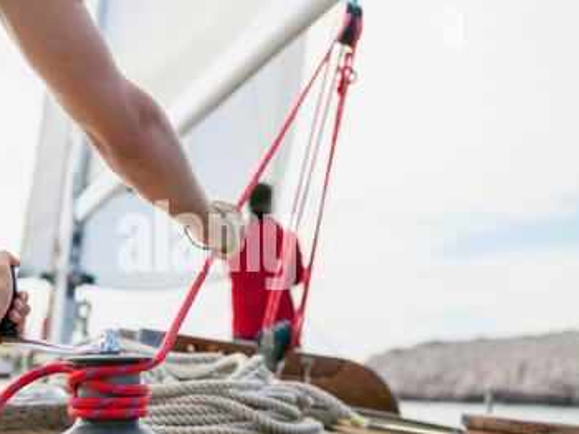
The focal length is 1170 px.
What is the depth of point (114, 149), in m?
2.310
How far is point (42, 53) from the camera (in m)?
2.186
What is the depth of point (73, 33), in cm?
218.1
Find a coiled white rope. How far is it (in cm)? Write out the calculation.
Pixel: (234, 400)
Edge pixels: (143, 381), (363, 419)
Size in pixels = sqrt((363 - 143)**2 + (419 - 381)**2) = 223 px
Real size ~ 72.1 cm
Depth = focal length * real size / size in pixels = 1170 * 72.1 / 223 = 378.3 cm
